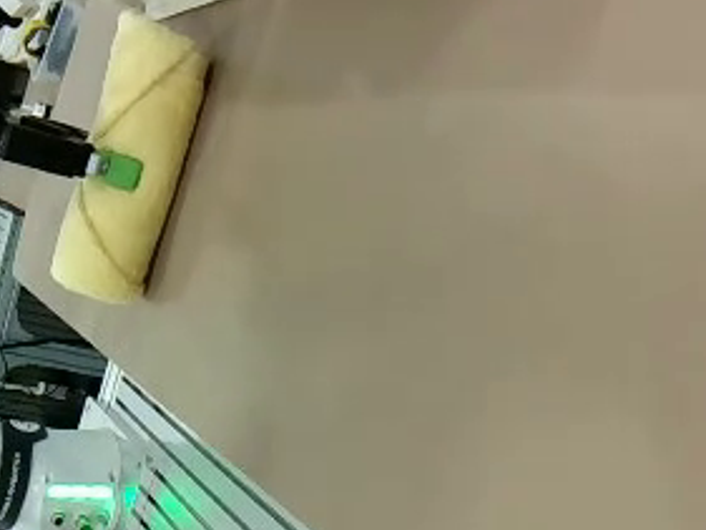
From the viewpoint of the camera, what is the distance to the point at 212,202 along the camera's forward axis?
65.2 cm

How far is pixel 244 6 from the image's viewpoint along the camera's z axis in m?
0.697

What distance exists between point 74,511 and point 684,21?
2.822ft

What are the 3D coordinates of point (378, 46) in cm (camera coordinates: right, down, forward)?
(1.6, -12.6, 51.8)

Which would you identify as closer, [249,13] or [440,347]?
[440,347]

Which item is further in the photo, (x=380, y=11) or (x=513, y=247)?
(x=380, y=11)

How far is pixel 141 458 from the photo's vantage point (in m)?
0.998

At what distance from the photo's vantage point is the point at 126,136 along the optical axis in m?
0.678

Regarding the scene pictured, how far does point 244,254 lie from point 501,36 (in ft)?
0.789

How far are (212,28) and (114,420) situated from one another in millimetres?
570

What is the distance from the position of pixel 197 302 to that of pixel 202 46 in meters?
0.242

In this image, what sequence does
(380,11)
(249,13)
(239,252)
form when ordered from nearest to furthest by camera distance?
(380,11) → (239,252) → (249,13)

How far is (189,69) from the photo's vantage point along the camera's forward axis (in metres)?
0.690

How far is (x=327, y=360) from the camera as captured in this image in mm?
480

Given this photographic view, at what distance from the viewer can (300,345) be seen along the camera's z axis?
1.657ft

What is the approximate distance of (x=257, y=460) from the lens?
20.17 inches

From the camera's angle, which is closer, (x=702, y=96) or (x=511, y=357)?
(x=702, y=96)

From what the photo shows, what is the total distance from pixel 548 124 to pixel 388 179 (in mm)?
113

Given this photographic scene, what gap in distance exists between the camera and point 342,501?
17.25 inches

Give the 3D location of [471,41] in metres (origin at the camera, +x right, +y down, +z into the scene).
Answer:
(0.060, -0.112, 0.446)

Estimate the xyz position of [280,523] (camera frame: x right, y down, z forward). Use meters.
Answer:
(-0.060, 0.218, 0.746)

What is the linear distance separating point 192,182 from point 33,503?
49.4 cm

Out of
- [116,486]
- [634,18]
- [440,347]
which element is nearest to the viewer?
[634,18]
